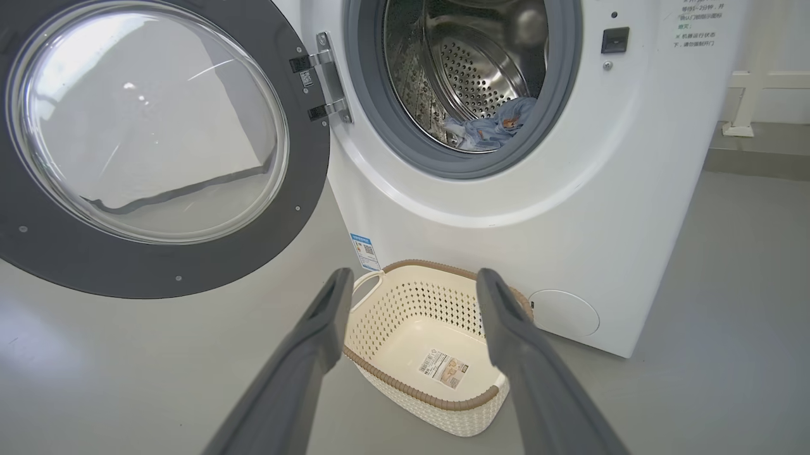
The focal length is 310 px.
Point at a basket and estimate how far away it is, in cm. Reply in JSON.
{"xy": [414, 346], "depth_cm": 57.9}
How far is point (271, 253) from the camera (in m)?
0.510
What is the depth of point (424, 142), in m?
0.536
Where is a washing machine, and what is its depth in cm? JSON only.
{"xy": [502, 119], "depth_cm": 55.0}
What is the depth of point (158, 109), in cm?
35.8
